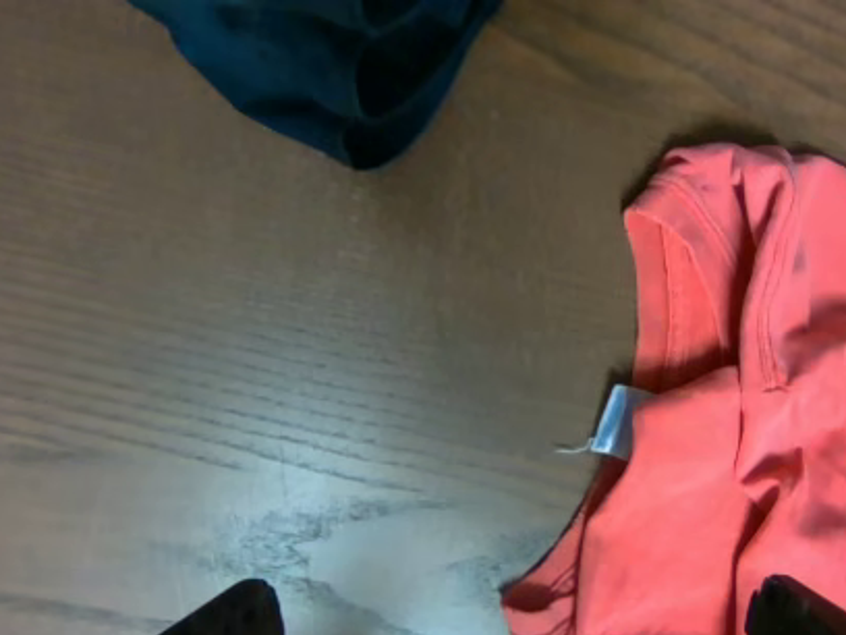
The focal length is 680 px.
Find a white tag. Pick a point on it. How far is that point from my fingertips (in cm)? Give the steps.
Where the fingertips would meet: pixel (510, 613), depth ≈ 9.5 cm
White tag: pixel (610, 443), depth ≈ 29.8 cm
Ahead = object depth − fingertip depth = 29.8 − 9.5 = 20.3 cm
Right of the fingertips ≈ 4.2 cm
Down from the fingertips ≈ -0.4 cm
Distance = √(ahead² + right² + down²) = √(20.3² + 4.2² + (-0.4)²) = 20.7 cm
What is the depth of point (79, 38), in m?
0.238
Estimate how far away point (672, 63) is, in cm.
28.0
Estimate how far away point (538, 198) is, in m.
0.279
